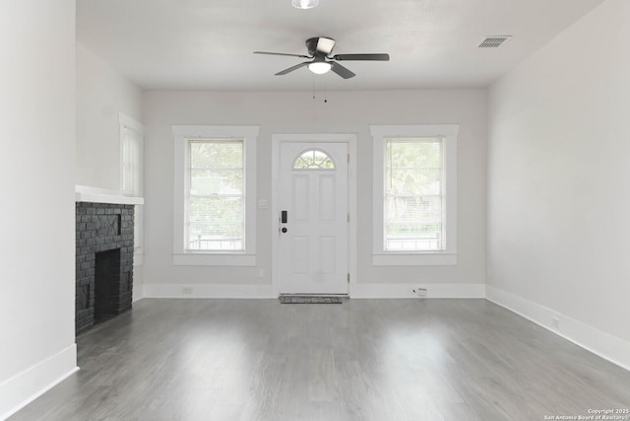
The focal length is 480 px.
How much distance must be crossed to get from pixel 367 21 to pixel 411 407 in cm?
318

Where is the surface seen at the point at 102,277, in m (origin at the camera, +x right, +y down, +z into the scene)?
(-2.35, 0.74, 5.29)

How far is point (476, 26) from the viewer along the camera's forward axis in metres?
4.36

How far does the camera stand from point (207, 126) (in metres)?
6.57

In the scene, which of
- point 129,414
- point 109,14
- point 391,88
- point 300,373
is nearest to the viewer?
point 129,414

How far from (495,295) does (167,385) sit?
4462 mm

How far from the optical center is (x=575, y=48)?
4273 millimetres

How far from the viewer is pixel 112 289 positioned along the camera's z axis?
5301mm

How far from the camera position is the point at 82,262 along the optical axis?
441 cm

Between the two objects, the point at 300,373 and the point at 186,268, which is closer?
the point at 300,373

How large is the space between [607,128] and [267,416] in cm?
336

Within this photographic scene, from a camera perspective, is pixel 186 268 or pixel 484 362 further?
pixel 186 268

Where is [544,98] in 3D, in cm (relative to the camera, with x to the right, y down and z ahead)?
(233, -114, 485)

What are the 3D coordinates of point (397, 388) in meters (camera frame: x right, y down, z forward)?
(0.53, 1.14, 3.06)

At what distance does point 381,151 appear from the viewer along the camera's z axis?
6.56m

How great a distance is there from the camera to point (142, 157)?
6500 mm

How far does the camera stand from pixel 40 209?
2.99m

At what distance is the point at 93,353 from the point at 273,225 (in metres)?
3.15

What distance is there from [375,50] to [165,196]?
3442 millimetres

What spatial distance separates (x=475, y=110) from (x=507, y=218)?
5.41 feet

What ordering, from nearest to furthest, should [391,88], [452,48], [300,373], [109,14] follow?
[300,373] → [109,14] → [452,48] → [391,88]

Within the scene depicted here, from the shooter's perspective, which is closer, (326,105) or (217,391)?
(217,391)

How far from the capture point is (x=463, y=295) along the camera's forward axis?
6488mm
